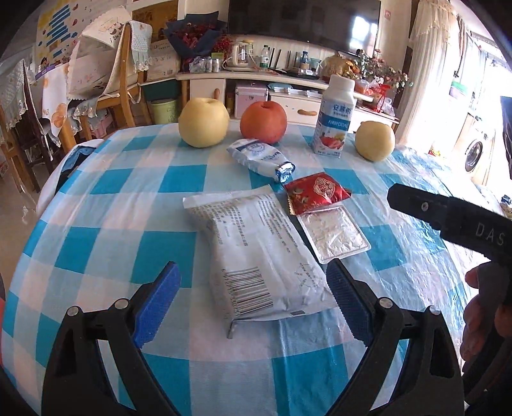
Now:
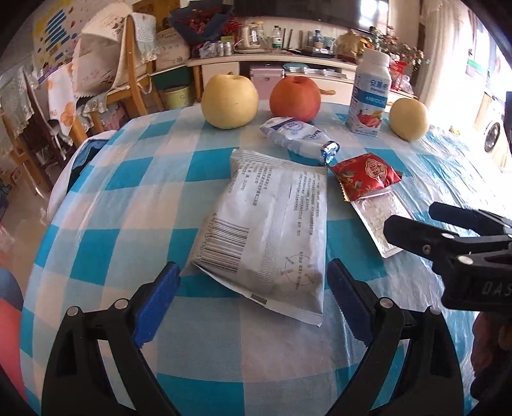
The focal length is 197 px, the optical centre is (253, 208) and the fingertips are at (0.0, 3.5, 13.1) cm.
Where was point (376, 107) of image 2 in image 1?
[339, 129]
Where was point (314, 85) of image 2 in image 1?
[282, 110]
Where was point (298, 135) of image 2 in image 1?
[258, 156]
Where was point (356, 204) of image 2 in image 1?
[302, 217]
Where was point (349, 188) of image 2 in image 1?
[296, 203]
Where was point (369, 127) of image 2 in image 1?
[331, 149]
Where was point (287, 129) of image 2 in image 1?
[250, 150]
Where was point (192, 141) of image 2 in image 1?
[168, 157]
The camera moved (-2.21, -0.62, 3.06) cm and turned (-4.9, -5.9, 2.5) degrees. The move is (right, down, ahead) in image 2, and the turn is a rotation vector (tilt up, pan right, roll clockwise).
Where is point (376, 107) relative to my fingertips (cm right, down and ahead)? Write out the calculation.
Same point in image 1: (339, 129)
Lens distortion: too large to triangulate
Depth by eye ≈ 21.3 cm
Right of the camera ≈ 17.8 cm
Down from the camera ≈ -14.7 cm
From the fingertips = (right, down, depth) − fingertips = (17.8, -14.7, 21.3) − (0.0, 3.5, 13.1) = (17.8, -18.2, 8.2) cm
Would the fingertips close on that exact spot? no
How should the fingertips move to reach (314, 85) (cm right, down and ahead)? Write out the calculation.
Same point in image 1: (282, 110)
Lens distortion: too large to triangulate
Depth by eye ≈ 23.1 cm
Right of the camera ≈ 8.8 cm
Down from the camera ≈ -17.6 cm
From the fingertips = (right, down, depth) − fingertips = (8.8, -17.6, 23.1) − (0.0, 3.5, 13.1) = (8.8, -21.1, 10.0) cm
Would the fingertips close on that exact spot? no
